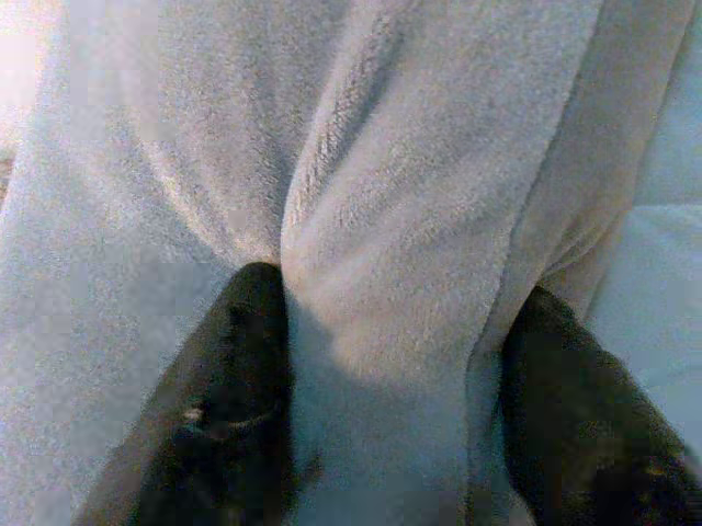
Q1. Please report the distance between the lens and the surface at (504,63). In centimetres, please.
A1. Maybe 6.1cm.

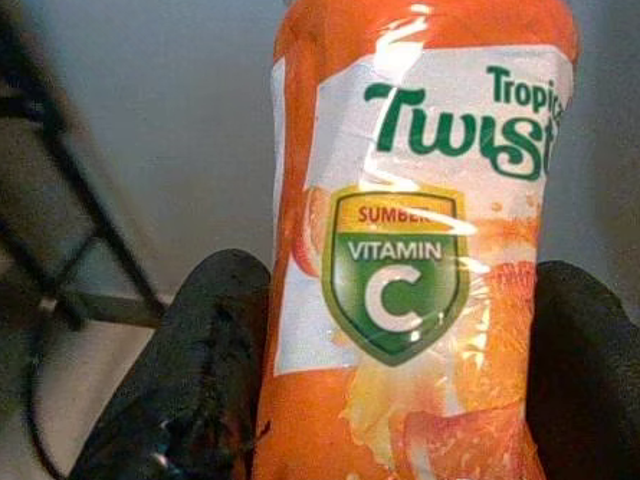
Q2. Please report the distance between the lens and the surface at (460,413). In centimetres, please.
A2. Maybe 6.5cm.

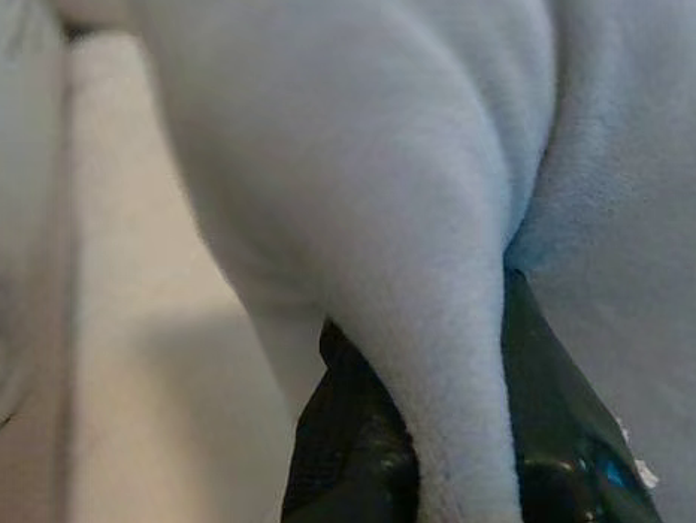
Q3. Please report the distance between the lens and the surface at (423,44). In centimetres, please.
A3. Maybe 7.6cm.

